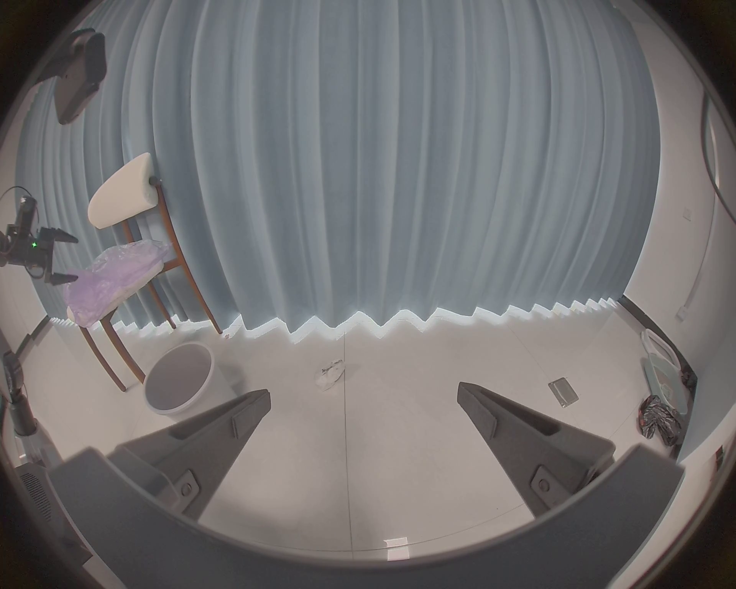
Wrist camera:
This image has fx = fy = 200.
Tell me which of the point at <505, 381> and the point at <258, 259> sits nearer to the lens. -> The point at <505, 381>.
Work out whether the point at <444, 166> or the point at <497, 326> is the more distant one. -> The point at <497, 326>.
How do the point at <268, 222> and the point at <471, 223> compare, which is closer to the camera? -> The point at <268, 222>.
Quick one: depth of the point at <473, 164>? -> ~518 mm.
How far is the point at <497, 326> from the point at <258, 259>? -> ~1087 mm.
